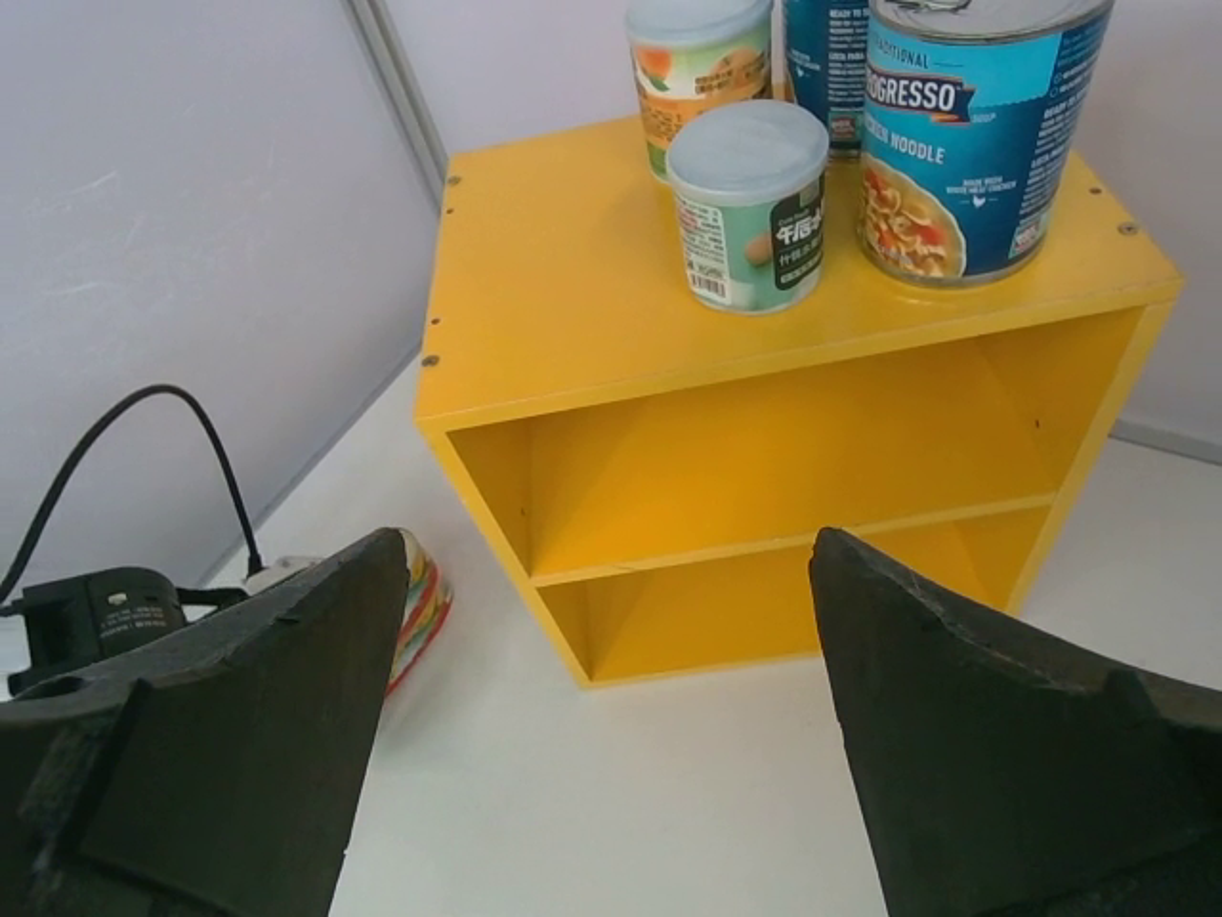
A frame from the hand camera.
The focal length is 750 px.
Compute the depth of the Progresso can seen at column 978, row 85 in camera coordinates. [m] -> 0.265m.
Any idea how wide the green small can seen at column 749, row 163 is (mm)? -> 61mm.
